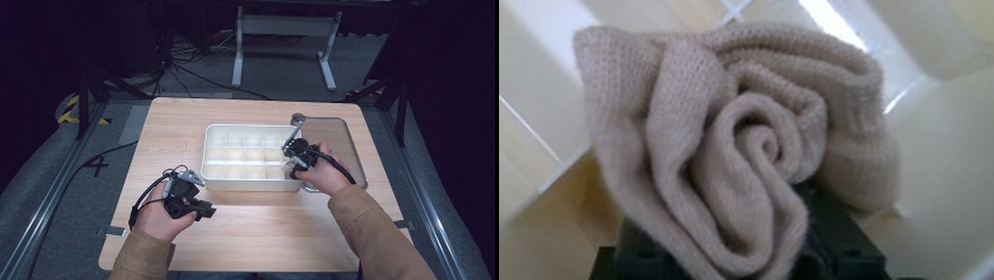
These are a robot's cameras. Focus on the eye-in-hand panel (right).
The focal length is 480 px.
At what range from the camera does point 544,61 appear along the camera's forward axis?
5.46 inches

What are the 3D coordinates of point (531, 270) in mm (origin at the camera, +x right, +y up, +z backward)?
(-42, -25, -88)

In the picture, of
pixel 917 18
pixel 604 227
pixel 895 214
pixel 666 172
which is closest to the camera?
pixel 666 172

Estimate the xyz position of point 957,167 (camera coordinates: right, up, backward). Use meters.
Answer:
(0.047, -0.007, -0.115)

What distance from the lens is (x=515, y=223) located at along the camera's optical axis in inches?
3.85

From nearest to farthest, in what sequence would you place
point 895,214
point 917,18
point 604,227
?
1. point 895,214
2. point 604,227
3. point 917,18

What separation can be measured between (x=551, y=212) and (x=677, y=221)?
5.7cm

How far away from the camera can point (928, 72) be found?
0.159m

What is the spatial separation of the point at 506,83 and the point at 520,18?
0.75 inches

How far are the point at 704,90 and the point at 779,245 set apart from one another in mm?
29

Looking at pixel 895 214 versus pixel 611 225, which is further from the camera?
pixel 611 225

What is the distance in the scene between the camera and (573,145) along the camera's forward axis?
0.464 feet

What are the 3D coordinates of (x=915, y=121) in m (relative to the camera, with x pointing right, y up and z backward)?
(0.050, 0.005, -0.155)

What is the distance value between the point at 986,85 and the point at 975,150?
3.0 centimetres

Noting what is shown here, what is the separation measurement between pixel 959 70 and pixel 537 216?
0.129 m

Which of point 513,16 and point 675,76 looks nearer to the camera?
point 675,76

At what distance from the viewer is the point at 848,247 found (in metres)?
0.076

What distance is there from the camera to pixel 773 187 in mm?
81

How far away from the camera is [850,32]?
0.154 metres

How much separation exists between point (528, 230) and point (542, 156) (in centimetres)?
4.3

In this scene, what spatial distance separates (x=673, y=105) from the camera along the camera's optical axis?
0.261 ft

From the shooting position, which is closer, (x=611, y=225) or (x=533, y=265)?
(x=533, y=265)

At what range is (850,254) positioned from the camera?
2.95 inches
